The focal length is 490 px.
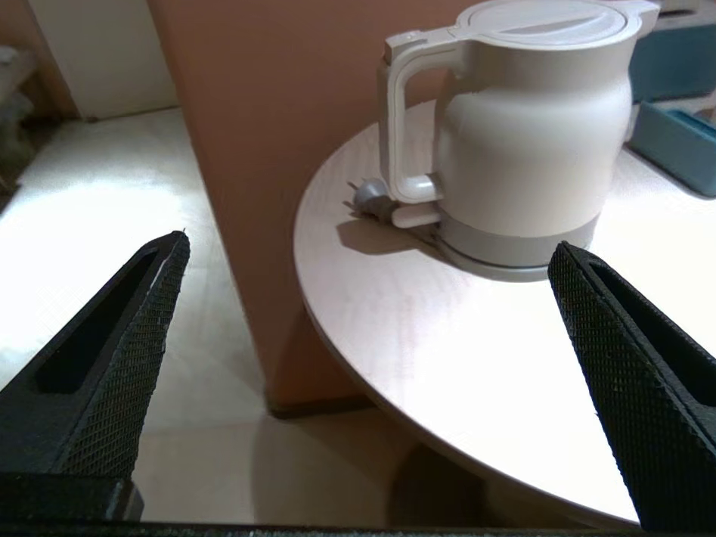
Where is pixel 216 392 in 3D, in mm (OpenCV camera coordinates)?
(-386, 337, 1314)

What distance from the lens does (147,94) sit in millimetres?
2807

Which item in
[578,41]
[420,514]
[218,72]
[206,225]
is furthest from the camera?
[206,225]

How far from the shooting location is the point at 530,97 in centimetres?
34.6

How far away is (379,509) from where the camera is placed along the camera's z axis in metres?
1.072

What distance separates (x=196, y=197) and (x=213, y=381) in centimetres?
99.6

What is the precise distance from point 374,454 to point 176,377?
1.970 ft

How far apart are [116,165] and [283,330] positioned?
1747 millimetres

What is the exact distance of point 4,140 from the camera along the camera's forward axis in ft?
7.115

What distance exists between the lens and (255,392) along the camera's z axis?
1304 millimetres

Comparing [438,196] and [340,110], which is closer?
[438,196]

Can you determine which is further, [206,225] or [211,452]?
[206,225]

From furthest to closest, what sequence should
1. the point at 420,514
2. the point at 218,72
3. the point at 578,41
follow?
the point at 420,514
the point at 218,72
the point at 578,41

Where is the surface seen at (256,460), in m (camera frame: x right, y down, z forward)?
(-0.246, 0.463, 1.168)

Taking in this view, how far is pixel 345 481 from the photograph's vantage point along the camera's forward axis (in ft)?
3.678

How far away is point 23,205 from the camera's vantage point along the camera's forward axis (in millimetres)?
2153

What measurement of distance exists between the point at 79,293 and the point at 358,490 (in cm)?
122.8

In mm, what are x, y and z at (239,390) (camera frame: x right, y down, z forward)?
(-323, 331, 1311)

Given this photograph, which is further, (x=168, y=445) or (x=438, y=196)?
(x=168, y=445)

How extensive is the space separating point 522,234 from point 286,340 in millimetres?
757

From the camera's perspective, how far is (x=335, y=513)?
107.1 centimetres

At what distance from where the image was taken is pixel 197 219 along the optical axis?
6.432 feet

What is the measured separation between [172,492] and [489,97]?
113.0cm
